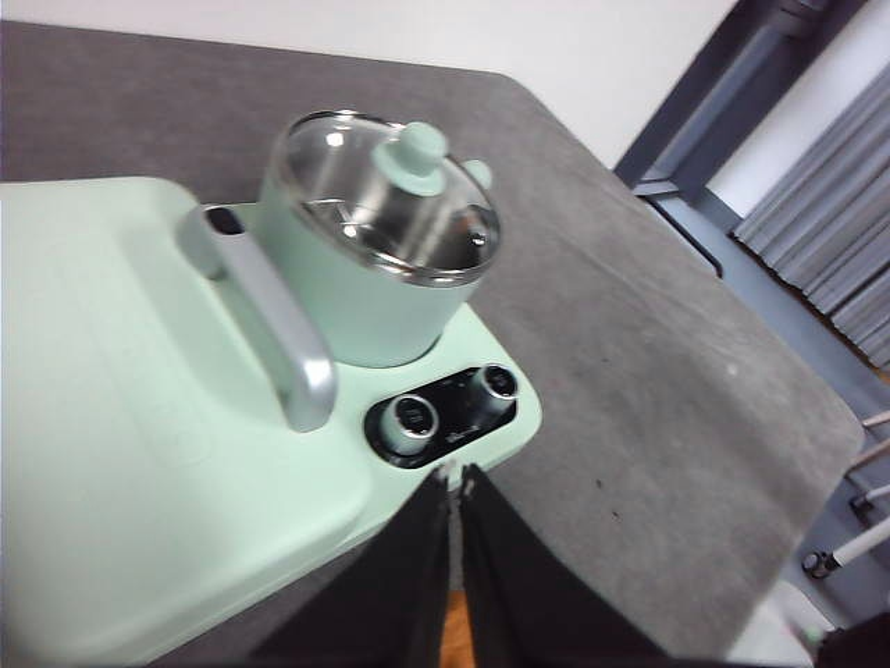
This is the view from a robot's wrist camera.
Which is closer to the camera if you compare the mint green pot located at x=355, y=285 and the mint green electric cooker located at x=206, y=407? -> mint green electric cooker
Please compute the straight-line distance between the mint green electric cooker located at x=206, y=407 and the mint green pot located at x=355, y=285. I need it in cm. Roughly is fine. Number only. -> 11
